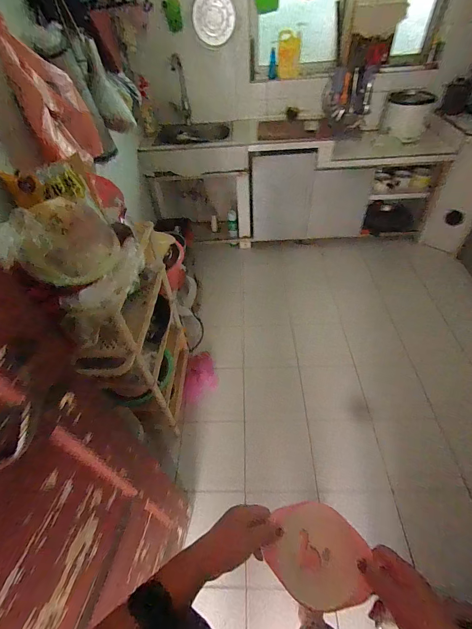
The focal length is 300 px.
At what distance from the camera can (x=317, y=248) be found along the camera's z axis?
2.15m

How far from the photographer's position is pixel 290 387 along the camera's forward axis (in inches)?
58.39

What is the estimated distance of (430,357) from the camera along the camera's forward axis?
1.56 meters

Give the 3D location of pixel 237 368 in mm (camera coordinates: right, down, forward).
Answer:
(10, 284, 1612)

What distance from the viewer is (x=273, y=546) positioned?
41.7cm

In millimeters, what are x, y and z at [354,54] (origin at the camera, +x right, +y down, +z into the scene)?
(670, -1472, 1724)

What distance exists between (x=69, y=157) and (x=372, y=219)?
192.4 centimetres

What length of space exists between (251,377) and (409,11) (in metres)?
2.15

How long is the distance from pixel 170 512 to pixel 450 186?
2.29 m

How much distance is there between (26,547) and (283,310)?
1651 millimetres

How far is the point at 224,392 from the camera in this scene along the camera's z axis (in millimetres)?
1520

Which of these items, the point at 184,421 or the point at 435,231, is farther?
the point at 435,231

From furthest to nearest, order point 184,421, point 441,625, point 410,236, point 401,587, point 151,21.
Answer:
point 410,236, point 151,21, point 184,421, point 401,587, point 441,625

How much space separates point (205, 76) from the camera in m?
1.87

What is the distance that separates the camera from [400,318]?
1.76 meters

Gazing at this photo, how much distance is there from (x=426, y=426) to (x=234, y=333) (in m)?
1.04

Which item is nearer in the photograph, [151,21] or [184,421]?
[184,421]

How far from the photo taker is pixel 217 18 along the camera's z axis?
1688mm

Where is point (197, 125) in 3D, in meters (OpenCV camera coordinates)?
(-0.259, -1.258, 2.028)

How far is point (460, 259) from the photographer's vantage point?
1.96 metres

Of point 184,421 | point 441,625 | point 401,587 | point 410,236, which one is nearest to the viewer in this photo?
point 441,625

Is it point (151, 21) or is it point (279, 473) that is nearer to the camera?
point (279, 473)

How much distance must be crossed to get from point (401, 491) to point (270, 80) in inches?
93.10
